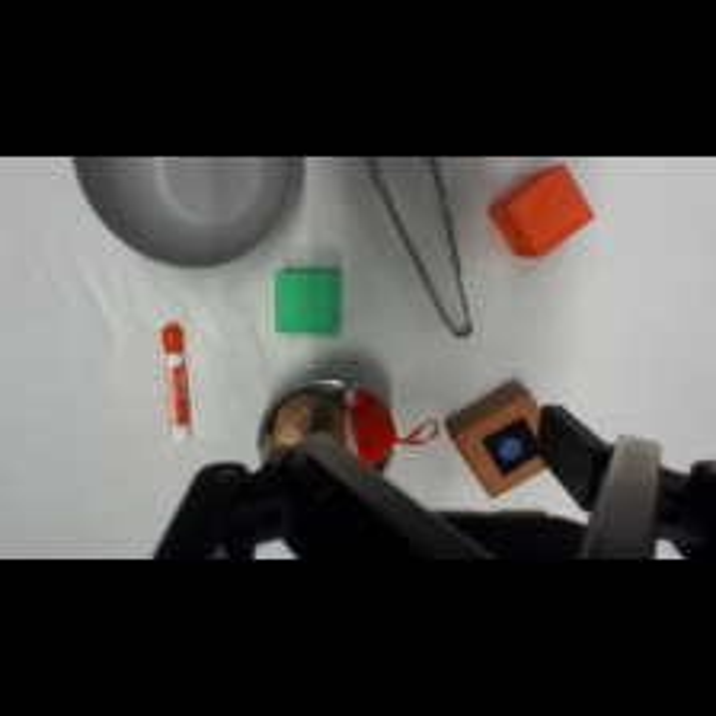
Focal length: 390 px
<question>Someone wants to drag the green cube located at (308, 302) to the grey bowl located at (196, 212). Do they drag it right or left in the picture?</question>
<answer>Left.</answer>
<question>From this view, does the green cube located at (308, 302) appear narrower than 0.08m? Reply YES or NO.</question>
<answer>YES.</answer>
